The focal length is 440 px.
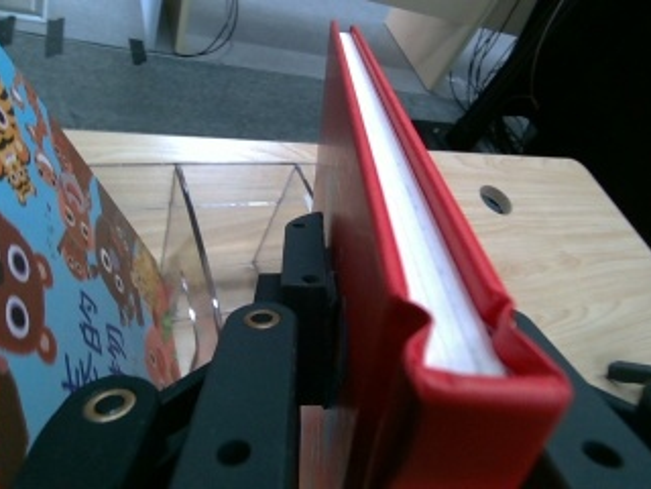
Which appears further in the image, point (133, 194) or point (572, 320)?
point (572, 320)

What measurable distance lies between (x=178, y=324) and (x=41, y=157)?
18.8cm

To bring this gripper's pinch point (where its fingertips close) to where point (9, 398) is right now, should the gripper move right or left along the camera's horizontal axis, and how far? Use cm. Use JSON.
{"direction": "left", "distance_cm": 8.6}

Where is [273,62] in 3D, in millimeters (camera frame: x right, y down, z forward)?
(-217, -759, 1828)

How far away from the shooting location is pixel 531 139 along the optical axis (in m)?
1.72

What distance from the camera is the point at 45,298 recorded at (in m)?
0.14

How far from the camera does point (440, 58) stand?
2.08 metres

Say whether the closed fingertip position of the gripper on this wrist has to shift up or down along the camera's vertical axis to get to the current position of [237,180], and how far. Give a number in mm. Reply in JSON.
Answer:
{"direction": "up", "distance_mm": 49}

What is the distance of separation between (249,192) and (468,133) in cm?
172.2

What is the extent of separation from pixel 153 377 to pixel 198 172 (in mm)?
122

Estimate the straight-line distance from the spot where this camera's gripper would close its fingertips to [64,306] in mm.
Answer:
108

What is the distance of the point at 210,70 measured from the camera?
167.2cm

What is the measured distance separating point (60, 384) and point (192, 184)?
0.16 meters

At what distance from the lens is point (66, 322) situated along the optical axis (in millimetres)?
152

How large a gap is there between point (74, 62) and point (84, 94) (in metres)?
0.16

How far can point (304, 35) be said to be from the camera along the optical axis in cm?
186.9

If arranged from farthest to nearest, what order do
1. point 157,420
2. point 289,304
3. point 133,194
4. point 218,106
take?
point 218,106
point 133,194
point 289,304
point 157,420

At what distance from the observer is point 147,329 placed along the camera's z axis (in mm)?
252

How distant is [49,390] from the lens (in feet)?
0.42

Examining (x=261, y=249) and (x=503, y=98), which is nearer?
(x=261, y=249)

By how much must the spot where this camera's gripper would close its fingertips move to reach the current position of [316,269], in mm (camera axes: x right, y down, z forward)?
(-7, -2, -20)

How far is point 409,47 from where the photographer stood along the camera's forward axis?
2192 millimetres

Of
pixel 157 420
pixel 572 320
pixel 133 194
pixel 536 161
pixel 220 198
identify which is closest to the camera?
pixel 157 420

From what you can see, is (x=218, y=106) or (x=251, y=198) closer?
(x=251, y=198)

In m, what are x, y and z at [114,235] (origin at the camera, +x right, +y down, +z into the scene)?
(-0.116, -0.005, 0.239)

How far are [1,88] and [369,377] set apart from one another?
0.17 metres

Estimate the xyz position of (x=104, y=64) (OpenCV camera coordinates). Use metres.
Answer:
(-0.761, -0.621, 1.482)
